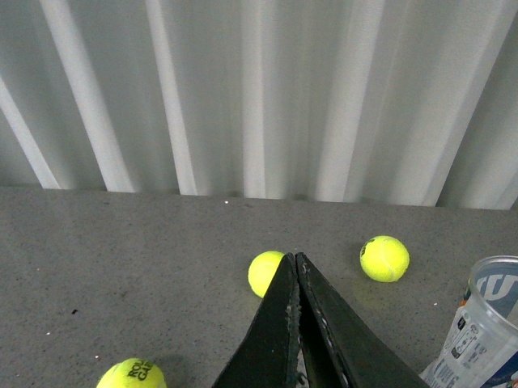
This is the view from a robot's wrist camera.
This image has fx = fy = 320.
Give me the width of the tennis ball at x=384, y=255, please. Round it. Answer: 3 inches
